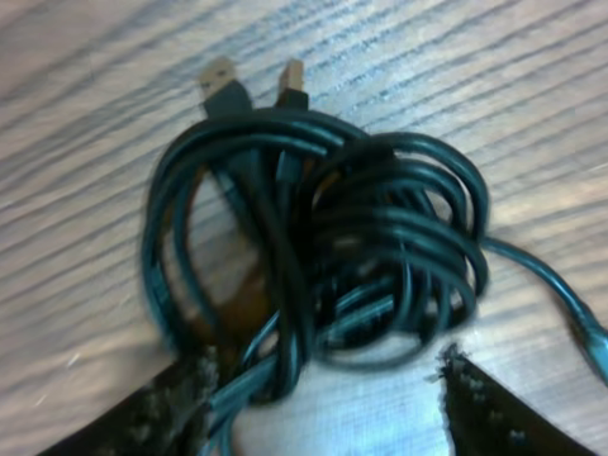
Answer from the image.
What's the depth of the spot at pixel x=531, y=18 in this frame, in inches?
5.3 inches

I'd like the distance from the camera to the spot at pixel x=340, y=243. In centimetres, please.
12.5 centimetres

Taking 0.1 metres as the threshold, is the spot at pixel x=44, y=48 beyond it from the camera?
yes

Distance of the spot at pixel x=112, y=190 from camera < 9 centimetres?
no

